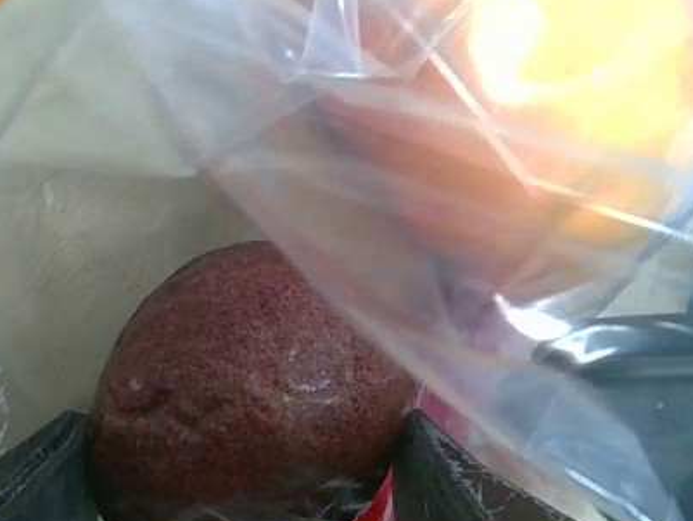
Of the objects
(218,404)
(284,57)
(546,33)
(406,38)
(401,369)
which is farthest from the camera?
(546,33)

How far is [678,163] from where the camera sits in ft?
0.900

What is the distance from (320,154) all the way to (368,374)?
2.74 inches

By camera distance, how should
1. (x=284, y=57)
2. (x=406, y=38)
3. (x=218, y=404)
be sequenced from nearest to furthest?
(x=218, y=404) → (x=284, y=57) → (x=406, y=38)

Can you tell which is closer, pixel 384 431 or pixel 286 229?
pixel 384 431

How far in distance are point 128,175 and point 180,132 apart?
1.5cm

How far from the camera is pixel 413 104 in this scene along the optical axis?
195mm

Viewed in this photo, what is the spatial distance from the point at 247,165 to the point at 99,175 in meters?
0.034

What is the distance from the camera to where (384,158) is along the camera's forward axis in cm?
19.0

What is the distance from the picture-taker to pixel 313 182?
0.581 ft

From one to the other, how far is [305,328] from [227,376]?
0.050 ft

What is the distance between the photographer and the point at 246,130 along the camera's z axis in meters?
0.167

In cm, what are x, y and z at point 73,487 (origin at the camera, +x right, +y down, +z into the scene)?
(-4.3, 3.5, 11.1)

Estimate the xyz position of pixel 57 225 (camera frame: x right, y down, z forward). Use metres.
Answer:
(-0.058, -0.007, 0.144)

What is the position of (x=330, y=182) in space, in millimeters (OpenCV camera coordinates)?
(-4, -18, 180)

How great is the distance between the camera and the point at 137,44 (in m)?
0.149

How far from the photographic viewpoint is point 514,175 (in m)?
0.221

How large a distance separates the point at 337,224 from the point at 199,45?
0.052 m

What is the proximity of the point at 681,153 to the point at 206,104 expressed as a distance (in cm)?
18.8

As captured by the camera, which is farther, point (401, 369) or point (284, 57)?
point (284, 57)

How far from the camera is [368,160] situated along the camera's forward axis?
187mm

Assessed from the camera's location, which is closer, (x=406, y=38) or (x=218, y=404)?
(x=218, y=404)

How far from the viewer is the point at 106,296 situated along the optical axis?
152 mm
